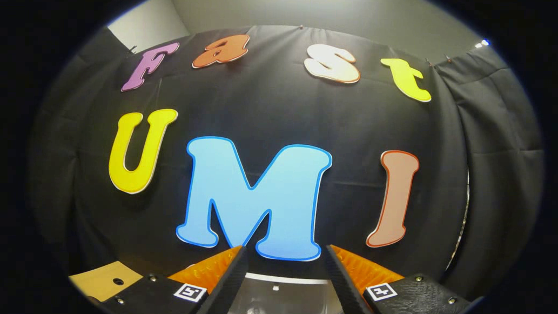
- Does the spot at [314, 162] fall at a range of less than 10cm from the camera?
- Nope
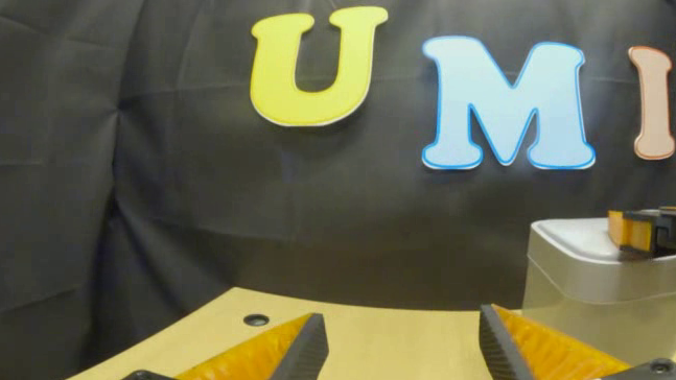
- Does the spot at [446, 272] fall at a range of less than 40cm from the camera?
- Nope
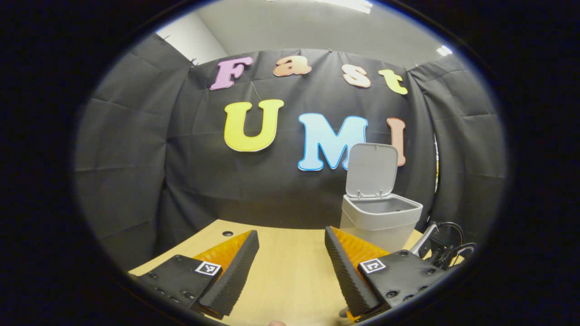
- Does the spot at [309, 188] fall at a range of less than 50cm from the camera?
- Nope
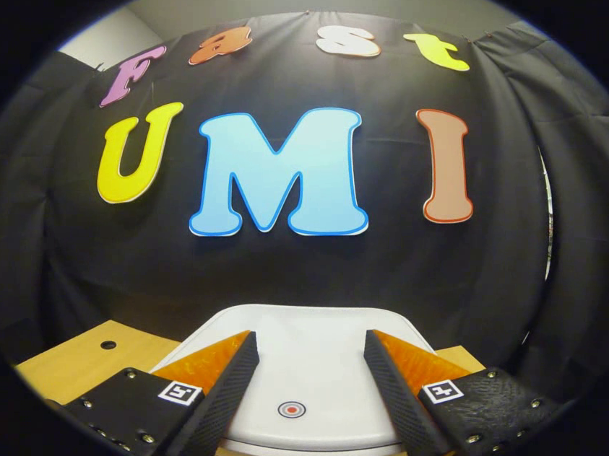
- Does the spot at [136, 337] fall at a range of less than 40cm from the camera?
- Nope
